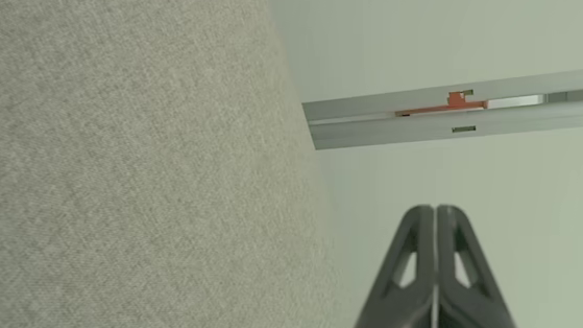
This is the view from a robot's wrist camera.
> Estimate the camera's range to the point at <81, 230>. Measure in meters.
0.202 meters
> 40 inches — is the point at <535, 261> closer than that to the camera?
yes
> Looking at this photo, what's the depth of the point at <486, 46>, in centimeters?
65.2 centimeters
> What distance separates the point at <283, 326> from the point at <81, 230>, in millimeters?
170 millimeters
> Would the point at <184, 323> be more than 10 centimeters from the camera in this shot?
yes
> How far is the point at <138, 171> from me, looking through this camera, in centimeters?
23.1 centimeters
